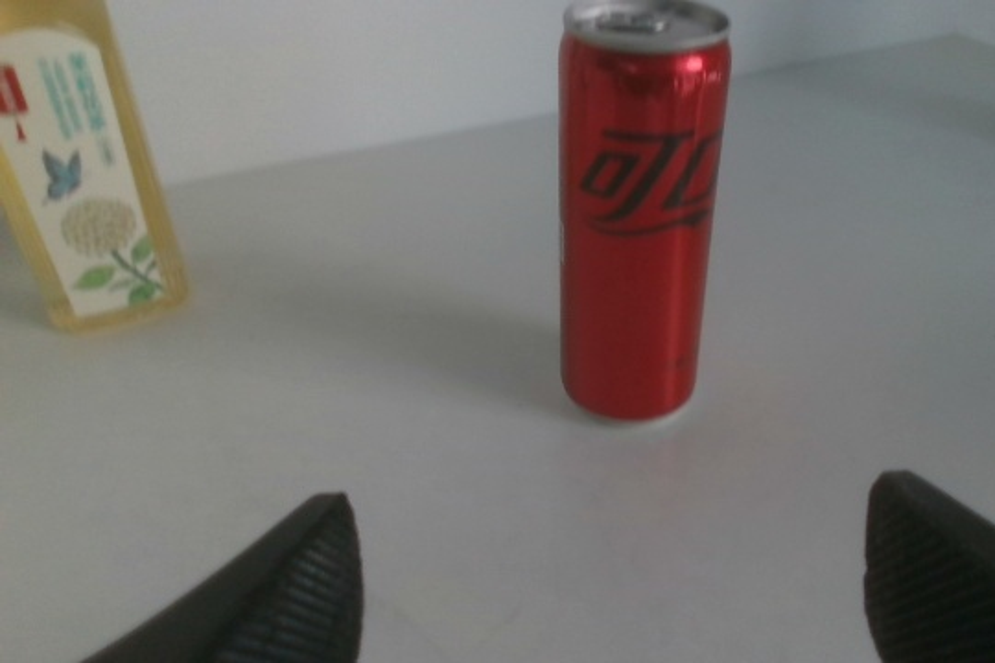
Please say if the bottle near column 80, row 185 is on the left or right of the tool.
Left, I think.
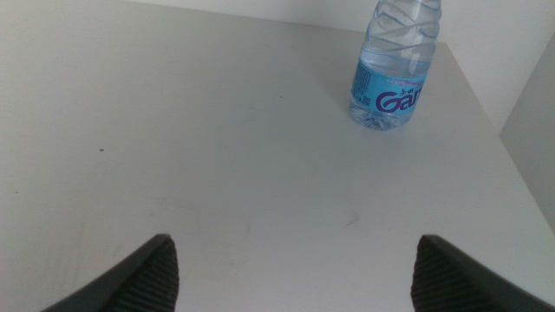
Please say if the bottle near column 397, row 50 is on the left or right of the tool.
Right, I think.
